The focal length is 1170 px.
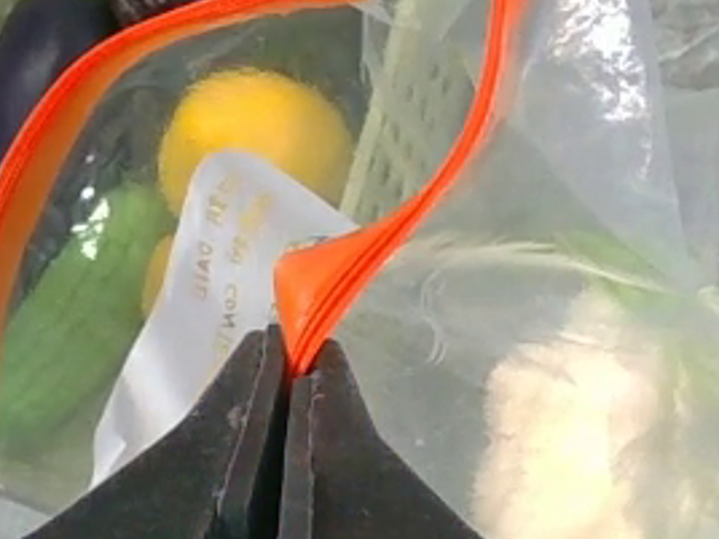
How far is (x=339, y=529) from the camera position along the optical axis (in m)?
0.085

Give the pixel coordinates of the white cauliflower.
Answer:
[599, 406]

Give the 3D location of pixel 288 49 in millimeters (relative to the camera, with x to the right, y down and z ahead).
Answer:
(-26, -80, 418)

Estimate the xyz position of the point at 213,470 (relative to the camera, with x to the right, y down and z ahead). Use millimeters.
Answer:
(-12, 17, 98)

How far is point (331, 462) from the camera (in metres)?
0.100

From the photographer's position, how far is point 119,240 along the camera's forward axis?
439 mm

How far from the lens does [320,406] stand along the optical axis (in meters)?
0.115

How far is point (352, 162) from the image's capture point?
1.197ft

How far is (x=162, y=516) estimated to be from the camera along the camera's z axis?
88mm

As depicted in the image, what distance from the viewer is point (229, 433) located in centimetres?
10.8

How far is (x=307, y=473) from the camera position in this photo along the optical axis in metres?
0.097
